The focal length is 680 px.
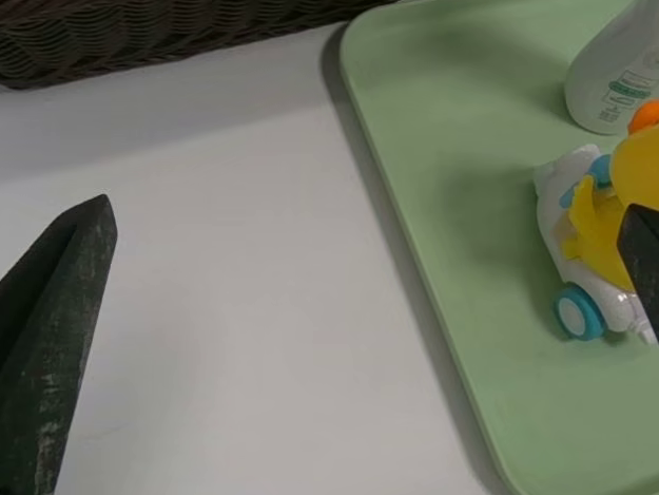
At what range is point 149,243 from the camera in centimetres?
31.3

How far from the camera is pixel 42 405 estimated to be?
86mm

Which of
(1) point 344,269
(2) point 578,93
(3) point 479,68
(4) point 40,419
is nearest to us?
(4) point 40,419

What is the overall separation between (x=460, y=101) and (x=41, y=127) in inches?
8.41

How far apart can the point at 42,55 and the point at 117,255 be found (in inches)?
3.76

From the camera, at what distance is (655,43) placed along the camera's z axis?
29.4cm

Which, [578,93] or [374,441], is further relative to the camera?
[578,93]

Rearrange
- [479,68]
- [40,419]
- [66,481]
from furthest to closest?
[479,68], [66,481], [40,419]

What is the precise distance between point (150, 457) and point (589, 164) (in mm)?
223

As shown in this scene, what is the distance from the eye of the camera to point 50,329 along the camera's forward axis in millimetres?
90

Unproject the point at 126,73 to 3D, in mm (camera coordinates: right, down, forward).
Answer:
(-106, -90, 348)

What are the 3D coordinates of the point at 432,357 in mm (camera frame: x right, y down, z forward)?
(46, 49, 306)

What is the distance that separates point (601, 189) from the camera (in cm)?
27.7

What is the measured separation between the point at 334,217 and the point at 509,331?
0.097 metres

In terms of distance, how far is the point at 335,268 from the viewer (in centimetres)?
31.8

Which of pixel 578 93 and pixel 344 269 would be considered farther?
pixel 578 93

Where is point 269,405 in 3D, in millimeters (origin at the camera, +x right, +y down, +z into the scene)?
(-26, 67, 290)

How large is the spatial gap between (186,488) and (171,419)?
2.8 cm

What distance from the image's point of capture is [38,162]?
12.74 inches

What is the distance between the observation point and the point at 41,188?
31.8 centimetres

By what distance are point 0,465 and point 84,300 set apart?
0.036 meters

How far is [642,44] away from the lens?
0.984 ft

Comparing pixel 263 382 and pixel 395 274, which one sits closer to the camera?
pixel 263 382
